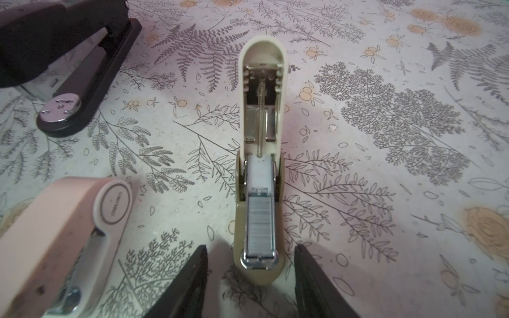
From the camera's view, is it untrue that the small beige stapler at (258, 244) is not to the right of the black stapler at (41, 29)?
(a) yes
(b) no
(a) yes
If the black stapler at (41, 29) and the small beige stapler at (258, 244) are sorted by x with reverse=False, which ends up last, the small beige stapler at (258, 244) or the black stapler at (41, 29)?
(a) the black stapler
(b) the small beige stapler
(b) the small beige stapler
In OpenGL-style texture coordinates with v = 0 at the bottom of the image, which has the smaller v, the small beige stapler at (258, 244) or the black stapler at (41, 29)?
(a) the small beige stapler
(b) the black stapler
(a) the small beige stapler
